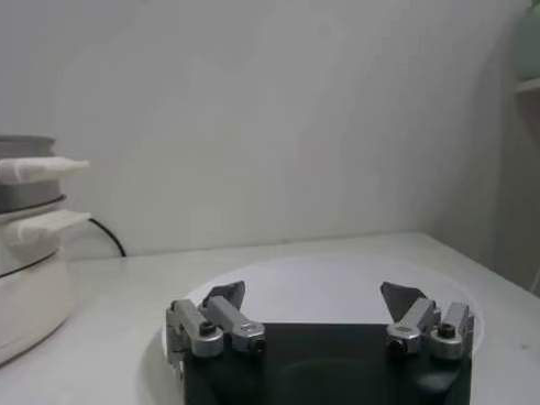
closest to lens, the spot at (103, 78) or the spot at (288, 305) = The spot at (288, 305).
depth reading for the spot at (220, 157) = 26.1 inches.
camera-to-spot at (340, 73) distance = 25.6 inches.
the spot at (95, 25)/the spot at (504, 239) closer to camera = The spot at (95, 25).
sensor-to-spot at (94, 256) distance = 26.9 inches.
